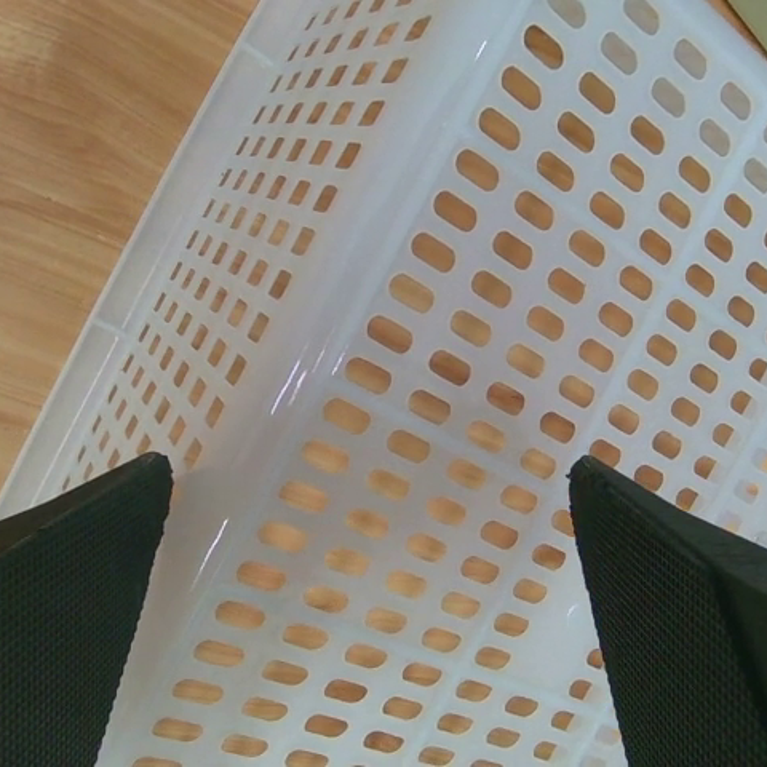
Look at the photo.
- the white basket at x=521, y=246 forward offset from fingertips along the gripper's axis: 0.031 m
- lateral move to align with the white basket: right 0.032 m
